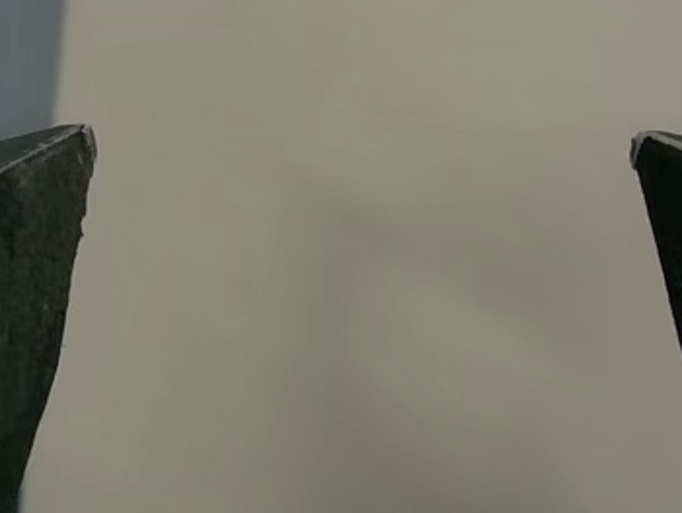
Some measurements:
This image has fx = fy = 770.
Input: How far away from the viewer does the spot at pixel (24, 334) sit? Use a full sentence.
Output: In camera coordinates, the spot at pixel (24, 334) has a depth of 8 centimetres.
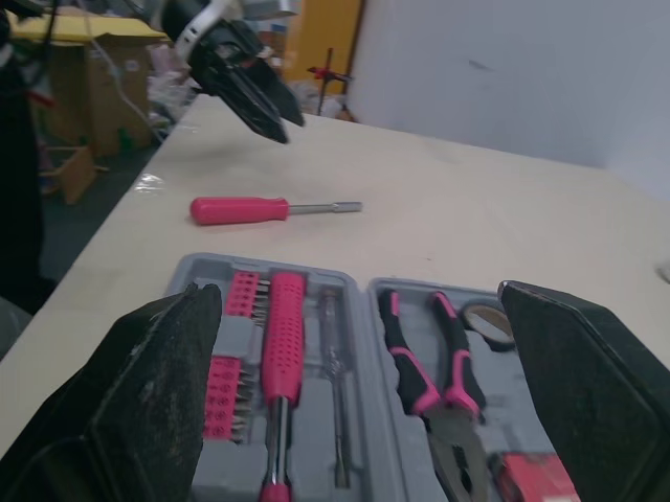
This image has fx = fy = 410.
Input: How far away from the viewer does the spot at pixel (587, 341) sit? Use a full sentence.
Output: In camera coordinates, the spot at pixel (587, 341) has a depth of 7 centimetres.
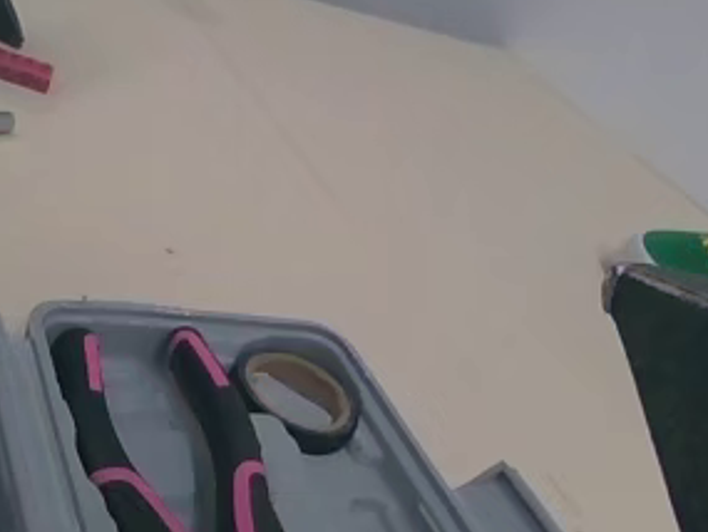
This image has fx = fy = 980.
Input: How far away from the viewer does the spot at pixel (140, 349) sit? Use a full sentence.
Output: In camera coordinates, the spot at pixel (140, 349) has a depth of 31 centimetres.
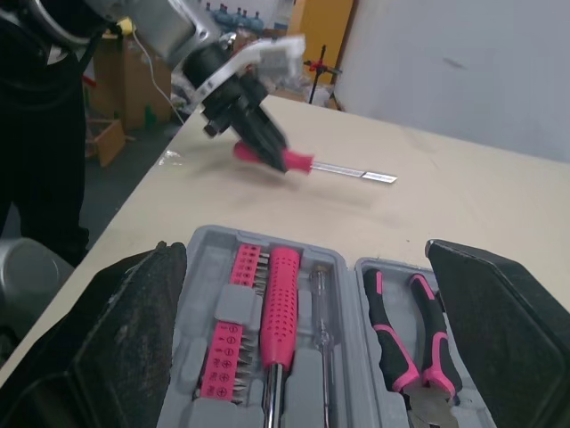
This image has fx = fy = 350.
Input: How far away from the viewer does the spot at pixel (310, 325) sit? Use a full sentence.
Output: In camera coordinates, the spot at pixel (310, 325) has a depth of 23 centimetres.
